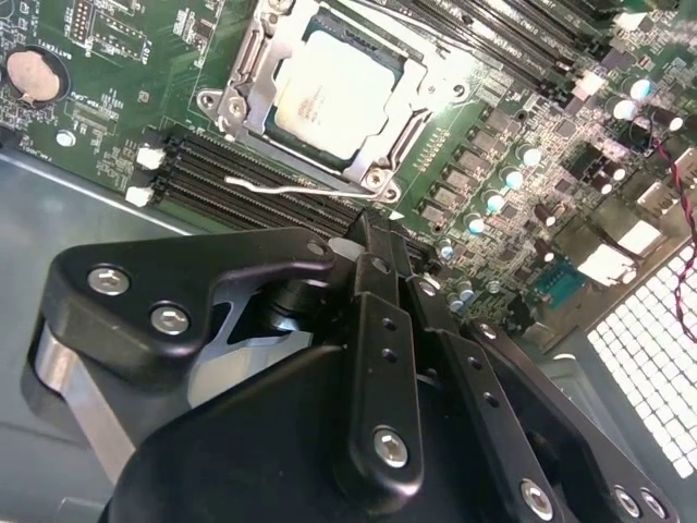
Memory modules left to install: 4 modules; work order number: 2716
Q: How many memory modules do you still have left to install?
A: 4 modules
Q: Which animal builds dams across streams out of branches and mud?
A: The beaver
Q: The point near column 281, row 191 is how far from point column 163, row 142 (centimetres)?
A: 5.6 cm
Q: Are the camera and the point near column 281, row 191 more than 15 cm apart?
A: Yes
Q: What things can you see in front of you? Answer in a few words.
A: Motherboard, processor in socket, memory slots, coin battery, capacitors, twisted wires, black gripper
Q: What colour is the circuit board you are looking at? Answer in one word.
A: Green
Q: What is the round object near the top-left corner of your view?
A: It is a coin battery mounted on the circuit board.
